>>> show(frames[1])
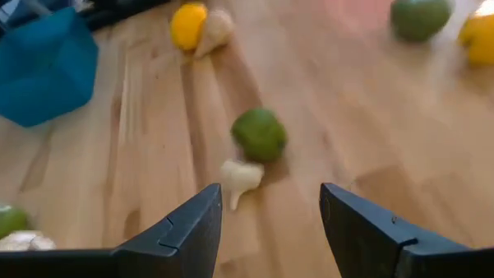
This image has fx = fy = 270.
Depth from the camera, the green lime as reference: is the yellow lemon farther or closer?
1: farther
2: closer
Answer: 1
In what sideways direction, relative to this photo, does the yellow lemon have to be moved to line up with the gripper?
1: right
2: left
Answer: 1
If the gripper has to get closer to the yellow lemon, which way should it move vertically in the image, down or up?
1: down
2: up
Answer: 2
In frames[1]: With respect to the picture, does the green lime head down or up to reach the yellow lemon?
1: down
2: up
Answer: 2
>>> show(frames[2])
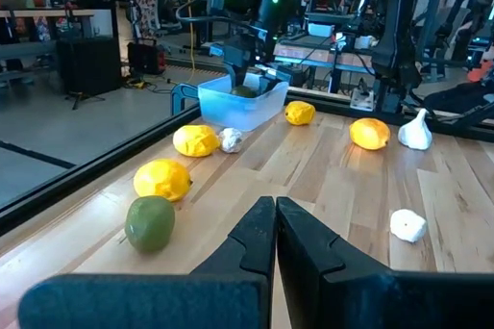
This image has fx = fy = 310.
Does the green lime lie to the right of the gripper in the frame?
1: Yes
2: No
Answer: 2
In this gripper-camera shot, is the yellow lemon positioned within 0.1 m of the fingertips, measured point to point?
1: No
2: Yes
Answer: 1
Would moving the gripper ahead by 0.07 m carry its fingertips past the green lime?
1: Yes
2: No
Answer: 2
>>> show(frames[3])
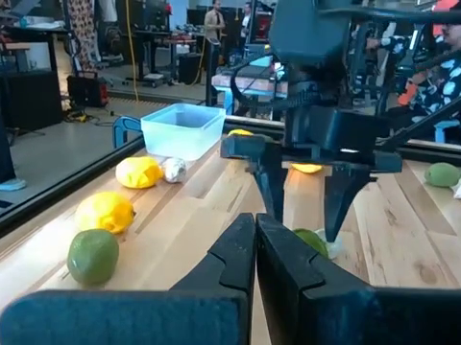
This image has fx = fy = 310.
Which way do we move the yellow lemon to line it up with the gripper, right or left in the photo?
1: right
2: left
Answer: 1
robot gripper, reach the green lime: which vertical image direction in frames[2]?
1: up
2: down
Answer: 2
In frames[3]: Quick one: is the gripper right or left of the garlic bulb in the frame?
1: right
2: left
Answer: 1
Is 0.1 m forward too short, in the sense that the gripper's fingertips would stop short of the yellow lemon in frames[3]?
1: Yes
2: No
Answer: 1
